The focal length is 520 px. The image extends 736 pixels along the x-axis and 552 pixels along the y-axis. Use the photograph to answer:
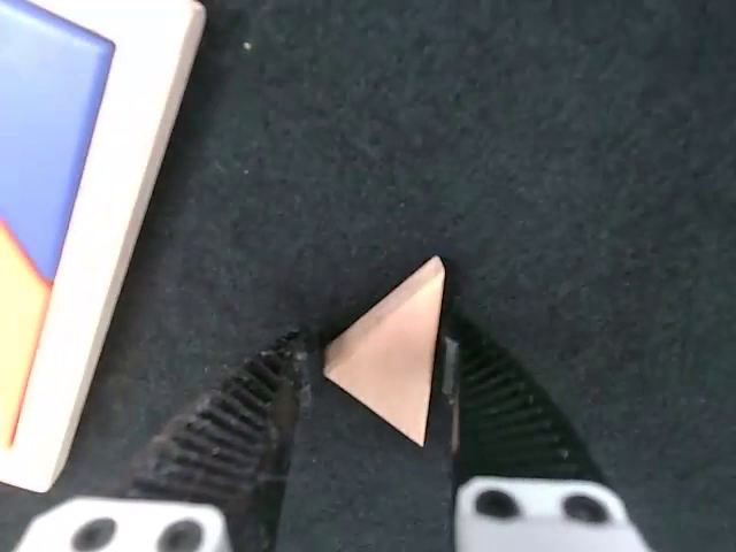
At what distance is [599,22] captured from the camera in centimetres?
9.9

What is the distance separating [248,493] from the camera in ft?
0.272

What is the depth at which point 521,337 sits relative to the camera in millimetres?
130

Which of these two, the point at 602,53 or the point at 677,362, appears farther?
the point at 677,362

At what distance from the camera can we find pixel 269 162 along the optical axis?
111 millimetres

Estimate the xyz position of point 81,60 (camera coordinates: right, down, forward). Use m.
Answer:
(-0.050, -0.037, 0.094)

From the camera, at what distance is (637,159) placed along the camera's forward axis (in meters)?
0.110

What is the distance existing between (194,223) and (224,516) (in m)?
0.063

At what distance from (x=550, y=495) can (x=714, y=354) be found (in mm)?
81

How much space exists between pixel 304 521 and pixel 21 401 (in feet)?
0.279

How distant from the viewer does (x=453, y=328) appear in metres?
0.121

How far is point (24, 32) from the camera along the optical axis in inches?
3.63

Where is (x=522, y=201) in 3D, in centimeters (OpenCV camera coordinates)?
(3.5, -1.4, 11.4)

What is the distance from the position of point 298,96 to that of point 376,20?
0.81 inches

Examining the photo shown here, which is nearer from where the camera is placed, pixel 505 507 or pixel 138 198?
pixel 505 507

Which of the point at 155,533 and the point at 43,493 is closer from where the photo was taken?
the point at 155,533

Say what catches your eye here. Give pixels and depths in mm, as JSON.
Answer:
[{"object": "pale triangle", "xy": [392, 366], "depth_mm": 124}]

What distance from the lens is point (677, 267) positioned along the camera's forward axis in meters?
0.121
